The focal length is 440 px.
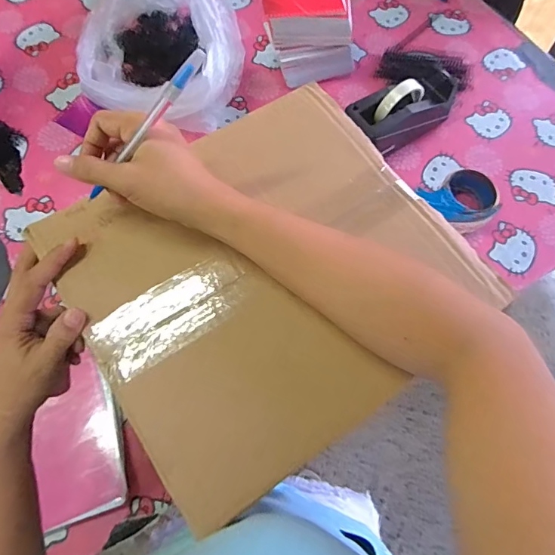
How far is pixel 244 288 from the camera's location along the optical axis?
0.348m

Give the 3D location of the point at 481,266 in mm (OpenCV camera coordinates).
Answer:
(171, -11, 362)

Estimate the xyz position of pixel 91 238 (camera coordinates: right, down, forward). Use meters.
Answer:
(-0.152, -0.034, 0.364)

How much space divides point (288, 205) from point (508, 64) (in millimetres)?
776

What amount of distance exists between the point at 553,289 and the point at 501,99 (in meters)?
1.277

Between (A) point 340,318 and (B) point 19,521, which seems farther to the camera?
(B) point 19,521

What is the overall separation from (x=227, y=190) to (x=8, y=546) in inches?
12.40

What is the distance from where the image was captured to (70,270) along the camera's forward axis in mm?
358

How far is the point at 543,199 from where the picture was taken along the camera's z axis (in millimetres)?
751

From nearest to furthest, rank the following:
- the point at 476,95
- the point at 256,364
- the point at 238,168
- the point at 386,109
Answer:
the point at 256,364 → the point at 238,168 → the point at 386,109 → the point at 476,95

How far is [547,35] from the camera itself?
4.829 feet

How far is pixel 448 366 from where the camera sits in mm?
275

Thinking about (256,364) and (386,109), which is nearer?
(256,364)

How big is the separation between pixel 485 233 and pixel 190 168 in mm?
582

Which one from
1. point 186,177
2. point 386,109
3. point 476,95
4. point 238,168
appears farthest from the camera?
point 476,95

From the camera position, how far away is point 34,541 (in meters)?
0.375

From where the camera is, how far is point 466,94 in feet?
2.701

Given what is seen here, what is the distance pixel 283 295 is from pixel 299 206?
3.18 inches

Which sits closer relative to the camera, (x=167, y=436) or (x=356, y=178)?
(x=167, y=436)

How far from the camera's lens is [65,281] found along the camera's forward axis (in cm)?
35.6

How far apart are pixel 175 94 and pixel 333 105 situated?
0.186m

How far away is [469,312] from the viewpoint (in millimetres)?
283

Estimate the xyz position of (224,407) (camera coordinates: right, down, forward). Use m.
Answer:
(-0.037, 0.091, 0.327)
